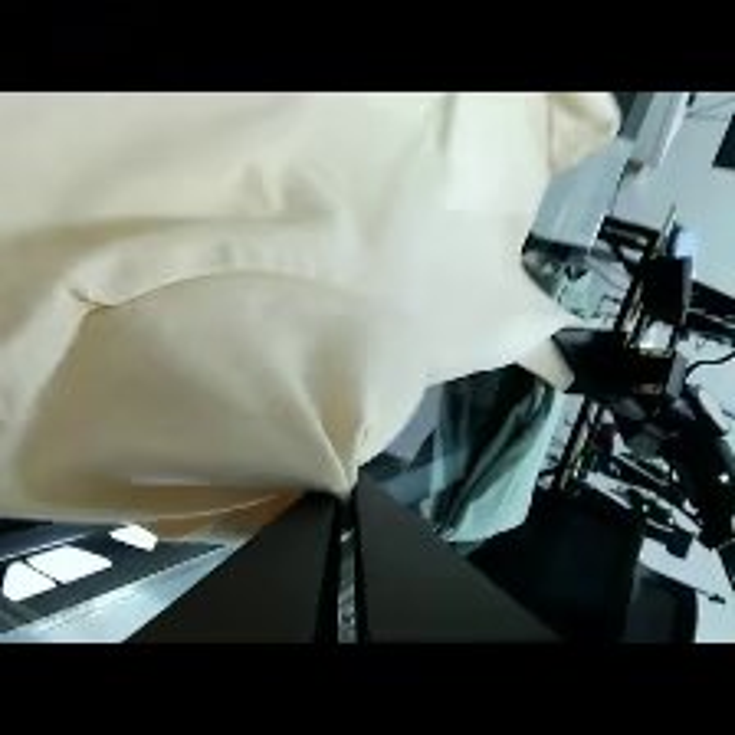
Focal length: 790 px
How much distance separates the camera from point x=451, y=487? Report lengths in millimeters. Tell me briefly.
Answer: In camera coordinates, point x=451, y=487 has a depth of 882 mm.
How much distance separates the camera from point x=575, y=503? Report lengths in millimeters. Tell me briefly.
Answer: In camera coordinates, point x=575, y=503 has a depth of 1763 mm.
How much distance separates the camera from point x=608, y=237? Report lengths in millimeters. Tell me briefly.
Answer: In camera coordinates, point x=608, y=237 has a depth of 2881 mm.
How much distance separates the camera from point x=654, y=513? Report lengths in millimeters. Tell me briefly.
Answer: In camera coordinates, point x=654, y=513 has a depth of 2736 mm.
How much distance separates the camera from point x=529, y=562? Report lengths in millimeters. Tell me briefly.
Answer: In camera coordinates, point x=529, y=562 has a depth of 1691 mm.
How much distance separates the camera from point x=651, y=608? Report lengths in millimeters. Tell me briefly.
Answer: In camera coordinates, point x=651, y=608 has a depth of 1639 mm.
